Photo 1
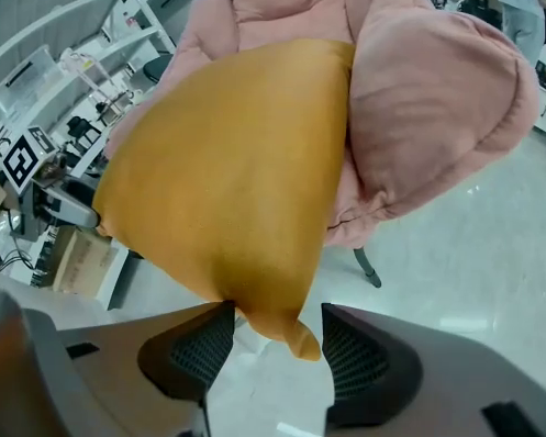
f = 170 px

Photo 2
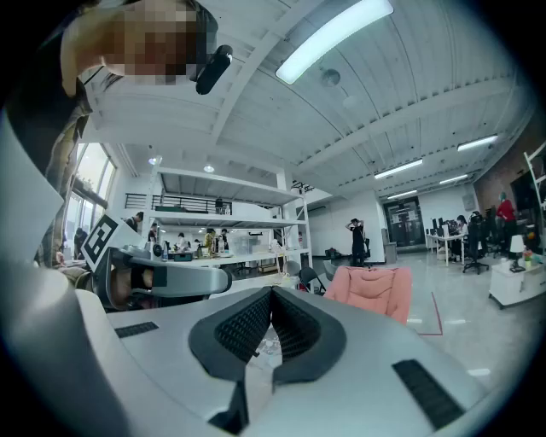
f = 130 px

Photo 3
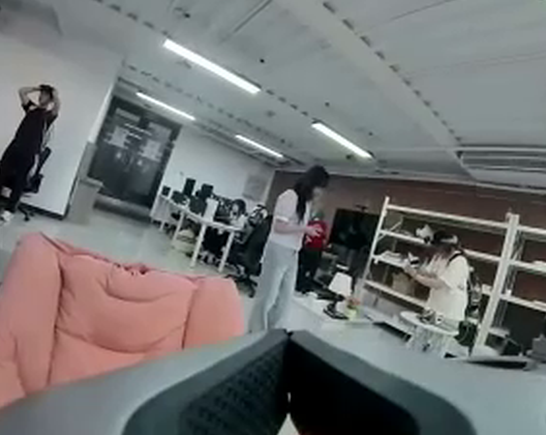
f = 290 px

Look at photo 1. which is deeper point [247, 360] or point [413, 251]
point [413, 251]
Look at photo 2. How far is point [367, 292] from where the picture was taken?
0.802 metres
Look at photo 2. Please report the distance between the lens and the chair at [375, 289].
0.769 metres
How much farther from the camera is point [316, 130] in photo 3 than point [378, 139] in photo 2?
3.018 metres
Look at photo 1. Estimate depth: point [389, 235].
0.567 metres
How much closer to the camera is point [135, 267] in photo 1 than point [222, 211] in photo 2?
0.538 metres
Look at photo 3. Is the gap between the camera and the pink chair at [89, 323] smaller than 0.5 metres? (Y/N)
N
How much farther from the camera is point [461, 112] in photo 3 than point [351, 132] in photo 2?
1.073 metres
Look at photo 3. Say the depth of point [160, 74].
4.642 metres
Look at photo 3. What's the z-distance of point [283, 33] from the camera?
2.626 metres
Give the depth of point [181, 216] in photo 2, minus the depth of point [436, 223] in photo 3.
-3.133 metres
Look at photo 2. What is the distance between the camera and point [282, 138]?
2.032 metres
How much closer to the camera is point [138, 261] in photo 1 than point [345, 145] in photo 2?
1.033 metres
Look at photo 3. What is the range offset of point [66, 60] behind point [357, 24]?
1.318 metres
